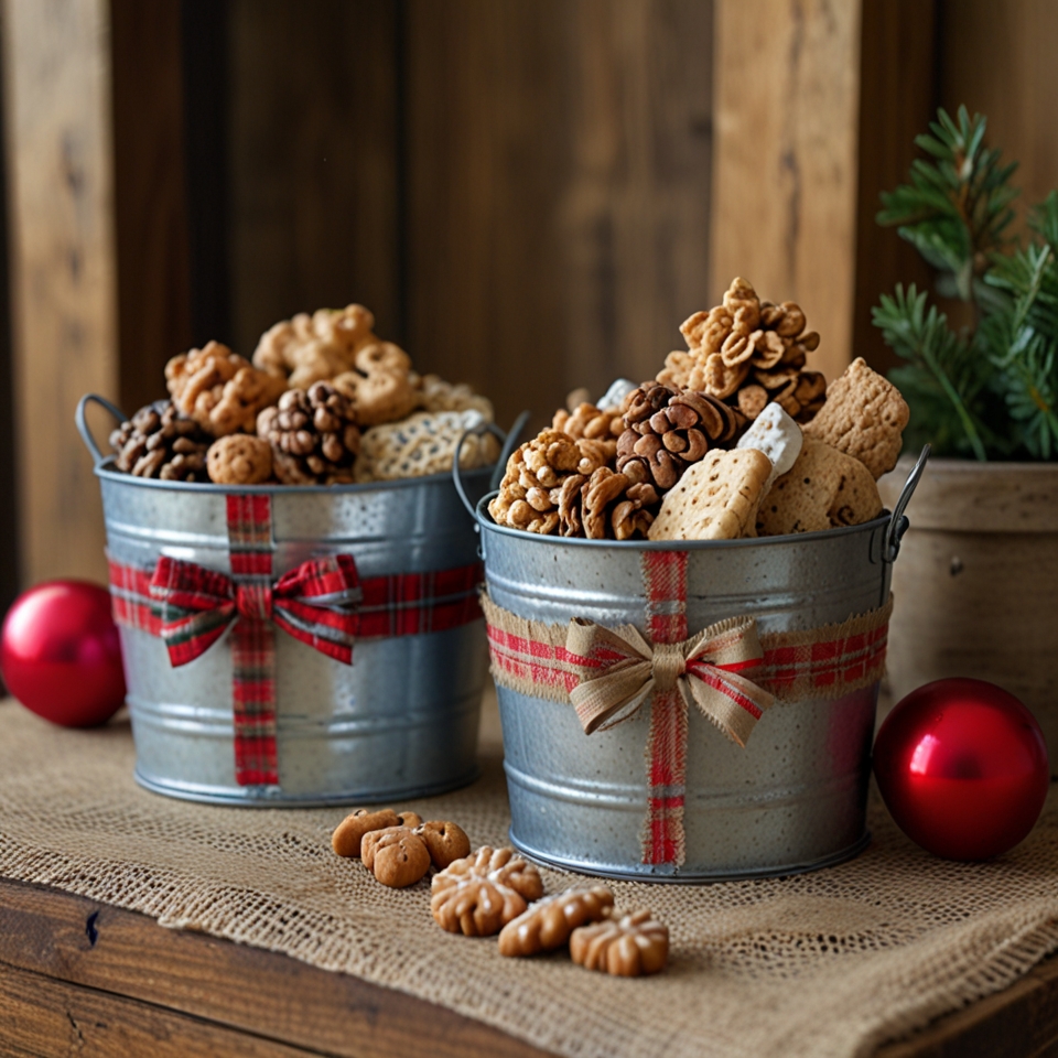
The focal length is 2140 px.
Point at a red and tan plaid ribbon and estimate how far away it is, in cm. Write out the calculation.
Pixel: (680, 677)
Edge pixels: (498, 680), (882, 670)
Apparent span = √((882 − 498)² + (680 − 670)²) = 384 px
Physical span ≈ 14.6 cm
Distance from the camera = focal length × physical span / apparent span = 2140 × 14.6 / 384 = 81.4 cm
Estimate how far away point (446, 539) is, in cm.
94.8
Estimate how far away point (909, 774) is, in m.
0.857
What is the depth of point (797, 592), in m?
0.819
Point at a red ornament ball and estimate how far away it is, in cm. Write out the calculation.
Pixel: (962, 767)
Edge pixels: (920, 688), (1004, 851)
Apparent span = √((1004 − 920)² + (851 − 688)²) = 183 px
Physical span ≈ 7.3 cm
Distance from the camera = focal length × physical span / apparent span = 2140 × 7.3 / 183 = 85.4 cm
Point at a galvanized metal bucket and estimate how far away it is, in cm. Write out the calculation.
Pixel: (723, 779)
Edge pixels: (508, 776), (885, 601)
Apparent span = √((885 − 508)² + (776 − 601)²) = 416 px
Physical span ≈ 16.2 cm
Distance from the camera = focal length × physical span / apparent span = 2140 × 16.2 / 416 = 83.3 cm
